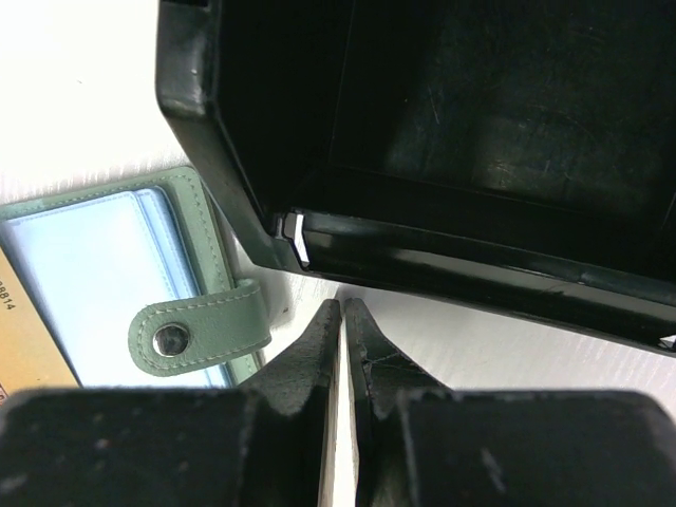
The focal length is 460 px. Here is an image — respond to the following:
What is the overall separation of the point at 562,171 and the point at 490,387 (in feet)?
0.239

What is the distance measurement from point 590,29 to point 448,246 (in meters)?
0.074

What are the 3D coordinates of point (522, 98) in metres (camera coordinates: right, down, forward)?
(0.051, -0.043, 0.125)

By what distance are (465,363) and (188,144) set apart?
116mm

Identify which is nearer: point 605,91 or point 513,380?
point 605,91

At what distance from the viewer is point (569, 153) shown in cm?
12.7

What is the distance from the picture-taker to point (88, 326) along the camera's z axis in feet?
0.538

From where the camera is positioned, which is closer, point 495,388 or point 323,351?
point 323,351

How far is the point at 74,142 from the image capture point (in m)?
0.154

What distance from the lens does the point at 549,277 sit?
0.097 m

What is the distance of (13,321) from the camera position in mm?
163

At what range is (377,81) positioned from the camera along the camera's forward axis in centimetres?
13.1

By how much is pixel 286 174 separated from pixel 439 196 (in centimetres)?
4.5

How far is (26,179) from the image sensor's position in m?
0.162

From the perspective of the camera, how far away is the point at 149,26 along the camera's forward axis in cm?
13.9

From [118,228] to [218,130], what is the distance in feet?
0.328

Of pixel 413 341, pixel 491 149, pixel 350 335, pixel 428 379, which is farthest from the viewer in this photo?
pixel 413 341

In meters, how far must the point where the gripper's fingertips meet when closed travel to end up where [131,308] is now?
0.073

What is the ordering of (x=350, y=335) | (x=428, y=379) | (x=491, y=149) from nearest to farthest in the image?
(x=428, y=379) < (x=350, y=335) < (x=491, y=149)

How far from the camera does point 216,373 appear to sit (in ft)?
0.525

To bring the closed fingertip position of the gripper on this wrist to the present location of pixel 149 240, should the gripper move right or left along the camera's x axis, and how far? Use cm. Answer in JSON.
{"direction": "left", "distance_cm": 6.3}

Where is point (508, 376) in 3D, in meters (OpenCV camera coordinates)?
(0.057, 0.041, 0.149)

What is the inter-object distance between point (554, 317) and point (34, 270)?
0.545ft

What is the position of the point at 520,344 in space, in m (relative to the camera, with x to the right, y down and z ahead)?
(0.059, 0.029, 0.145)

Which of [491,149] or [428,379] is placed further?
[491,149]

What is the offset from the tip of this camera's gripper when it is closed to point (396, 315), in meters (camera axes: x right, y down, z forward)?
(0.018, 0.003, 0.001)

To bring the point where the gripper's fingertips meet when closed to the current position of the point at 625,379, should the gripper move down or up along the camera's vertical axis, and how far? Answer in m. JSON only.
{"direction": "down", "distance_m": 0.023}
